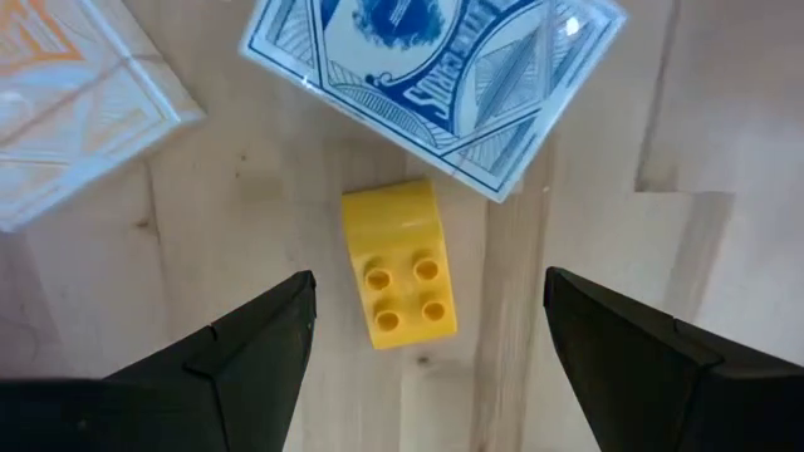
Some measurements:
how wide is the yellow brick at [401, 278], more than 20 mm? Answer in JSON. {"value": true}
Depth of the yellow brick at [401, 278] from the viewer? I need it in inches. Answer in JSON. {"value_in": 5.9}
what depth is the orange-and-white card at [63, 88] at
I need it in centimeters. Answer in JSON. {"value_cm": 12.3}
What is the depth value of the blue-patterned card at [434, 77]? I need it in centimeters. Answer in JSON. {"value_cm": 12.6}
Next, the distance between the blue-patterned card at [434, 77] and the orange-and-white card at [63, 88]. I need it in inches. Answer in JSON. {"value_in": 4.4}
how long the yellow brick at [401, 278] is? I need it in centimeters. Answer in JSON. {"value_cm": 5.9}
